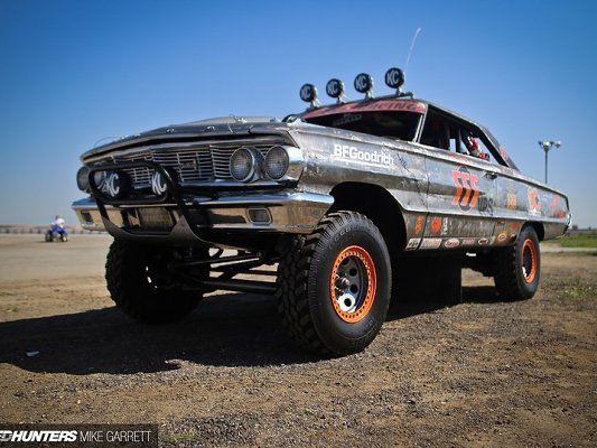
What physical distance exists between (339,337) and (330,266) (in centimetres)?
48

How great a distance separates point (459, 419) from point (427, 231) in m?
2.35

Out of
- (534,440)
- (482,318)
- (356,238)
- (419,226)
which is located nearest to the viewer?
(534,440)

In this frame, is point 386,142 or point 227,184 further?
point 386,142

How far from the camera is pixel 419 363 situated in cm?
361

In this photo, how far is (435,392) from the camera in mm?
2977

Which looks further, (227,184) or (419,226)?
(419,226)

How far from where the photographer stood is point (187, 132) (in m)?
3.65

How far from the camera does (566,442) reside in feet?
7.57

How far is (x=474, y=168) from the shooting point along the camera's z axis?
5.56 meters

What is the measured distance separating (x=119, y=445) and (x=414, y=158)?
3.22 meters

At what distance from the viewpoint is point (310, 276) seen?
3.47 metres

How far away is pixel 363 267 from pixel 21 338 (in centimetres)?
276

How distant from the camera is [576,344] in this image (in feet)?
13.7

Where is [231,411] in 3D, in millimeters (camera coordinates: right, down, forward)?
(-324, 903, 2637)

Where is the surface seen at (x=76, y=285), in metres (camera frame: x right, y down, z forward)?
(-3.38, 0.93, 8.33)

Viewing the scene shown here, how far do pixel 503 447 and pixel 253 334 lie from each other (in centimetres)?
261

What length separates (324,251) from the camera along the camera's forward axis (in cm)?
354

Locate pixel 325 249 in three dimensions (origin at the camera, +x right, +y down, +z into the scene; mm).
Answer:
(174, 163, 3542)

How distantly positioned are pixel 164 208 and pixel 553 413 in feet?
8.48

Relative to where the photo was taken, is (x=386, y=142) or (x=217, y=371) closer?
(x=217, y=371)

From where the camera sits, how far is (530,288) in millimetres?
6910

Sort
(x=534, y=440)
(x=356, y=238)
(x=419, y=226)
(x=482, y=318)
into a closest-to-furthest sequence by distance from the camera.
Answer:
(x=534, y=440)
(x=356, y=238)
(x=419, y=226)
(x=482, y=318)
